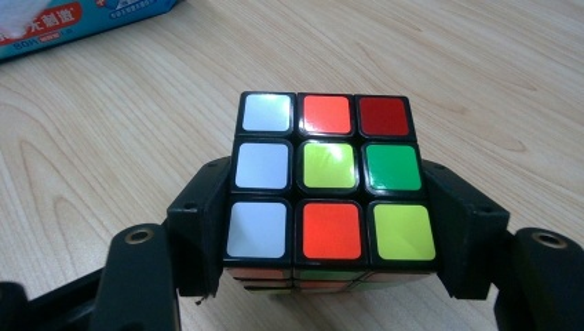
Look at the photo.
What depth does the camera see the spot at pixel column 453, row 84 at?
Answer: Approx. 0.220 metres.
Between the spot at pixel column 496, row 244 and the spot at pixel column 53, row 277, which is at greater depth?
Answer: The spot at pixel column 53, row 277.
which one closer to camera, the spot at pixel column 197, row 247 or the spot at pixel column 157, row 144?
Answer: The spot at pixel column 197, row 247.
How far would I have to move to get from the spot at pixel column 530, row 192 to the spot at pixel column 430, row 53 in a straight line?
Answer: Approx. 0.129 metres.
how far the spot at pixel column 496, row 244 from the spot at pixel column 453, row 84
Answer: Approx. 0.191 metres.
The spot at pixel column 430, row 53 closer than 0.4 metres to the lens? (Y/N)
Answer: Y.
